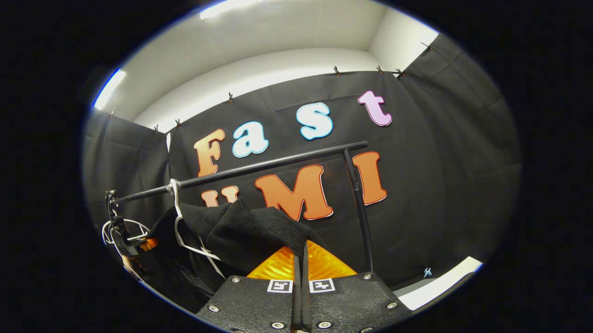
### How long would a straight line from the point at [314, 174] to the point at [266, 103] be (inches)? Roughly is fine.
~26 in.

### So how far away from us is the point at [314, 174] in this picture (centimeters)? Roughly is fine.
~82 cm.

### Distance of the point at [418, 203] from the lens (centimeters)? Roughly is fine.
~71 cm.

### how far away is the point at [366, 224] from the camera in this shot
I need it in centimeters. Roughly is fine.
~31 cm.

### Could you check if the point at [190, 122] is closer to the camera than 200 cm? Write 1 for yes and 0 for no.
1

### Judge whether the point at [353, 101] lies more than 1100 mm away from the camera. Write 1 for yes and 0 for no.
0

